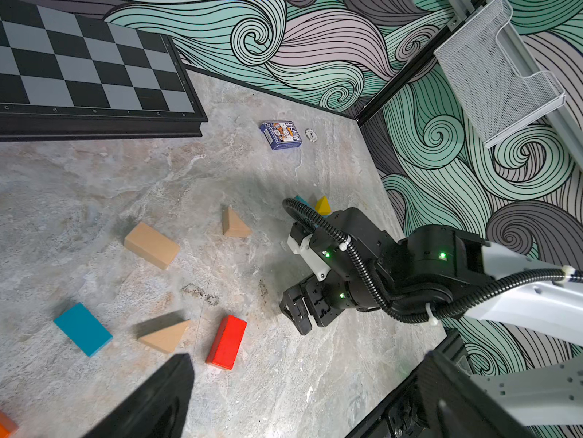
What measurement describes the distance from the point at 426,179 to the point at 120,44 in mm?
784

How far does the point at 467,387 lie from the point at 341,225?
21.1 cm

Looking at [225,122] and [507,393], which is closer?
[507,393]

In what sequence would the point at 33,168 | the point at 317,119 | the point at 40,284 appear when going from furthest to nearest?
the point at 317,119 > the point at 33,168 > the point at 40,284

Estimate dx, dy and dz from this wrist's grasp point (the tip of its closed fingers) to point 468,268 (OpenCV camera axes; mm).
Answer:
(174, -5, 142)

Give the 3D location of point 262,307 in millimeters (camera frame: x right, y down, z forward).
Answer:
(-46, 137, 406)

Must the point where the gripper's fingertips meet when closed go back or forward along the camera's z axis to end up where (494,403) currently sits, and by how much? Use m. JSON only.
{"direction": "back", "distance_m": 0.031}

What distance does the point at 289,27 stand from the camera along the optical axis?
0.56 meters

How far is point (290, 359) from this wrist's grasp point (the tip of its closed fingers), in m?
0.34

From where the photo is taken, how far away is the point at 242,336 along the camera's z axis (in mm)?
343

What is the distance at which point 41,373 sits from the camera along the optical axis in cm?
25.7

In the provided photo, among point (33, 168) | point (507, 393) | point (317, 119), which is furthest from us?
point (317, 119)

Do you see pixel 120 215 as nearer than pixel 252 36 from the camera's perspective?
Yes

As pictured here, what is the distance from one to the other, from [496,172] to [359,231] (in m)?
0.59

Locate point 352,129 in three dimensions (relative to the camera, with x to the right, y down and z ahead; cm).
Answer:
(20.9, -28.1, 81.7)

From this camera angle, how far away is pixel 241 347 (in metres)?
0.36

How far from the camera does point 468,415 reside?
64mm

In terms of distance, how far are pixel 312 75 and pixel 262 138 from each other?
271 millimetres

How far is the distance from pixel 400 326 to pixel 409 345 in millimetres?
43

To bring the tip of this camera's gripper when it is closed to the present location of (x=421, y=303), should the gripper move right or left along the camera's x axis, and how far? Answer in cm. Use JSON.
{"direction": "right", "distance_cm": 12.8}

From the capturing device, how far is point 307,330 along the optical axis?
373 mm

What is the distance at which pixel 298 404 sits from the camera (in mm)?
375

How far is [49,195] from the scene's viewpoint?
12.51 inches

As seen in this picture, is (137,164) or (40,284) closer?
(40,284)

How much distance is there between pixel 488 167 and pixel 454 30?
0.35 meters

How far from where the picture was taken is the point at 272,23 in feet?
1.77

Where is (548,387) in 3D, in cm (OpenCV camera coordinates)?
(34.6, 21.0, 30.4)
